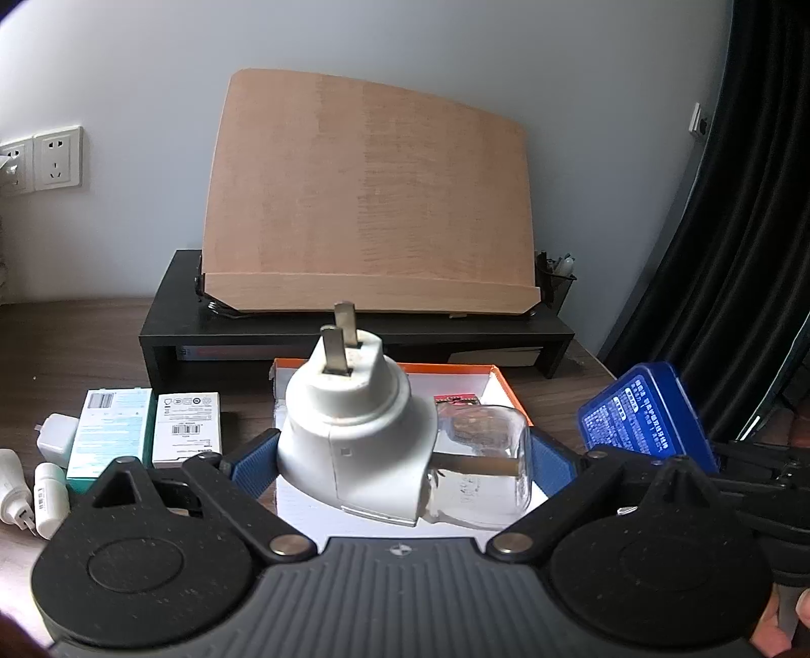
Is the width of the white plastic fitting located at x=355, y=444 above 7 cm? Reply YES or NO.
NO
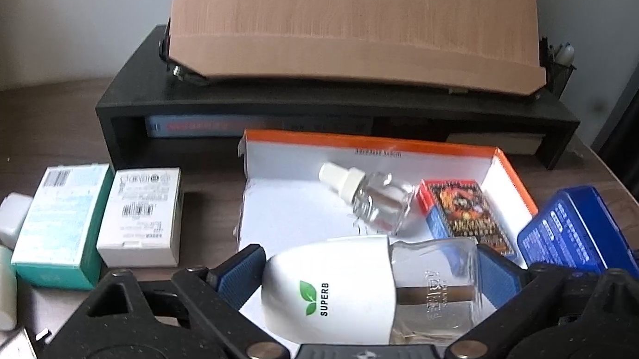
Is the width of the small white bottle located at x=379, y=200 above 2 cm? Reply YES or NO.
YES
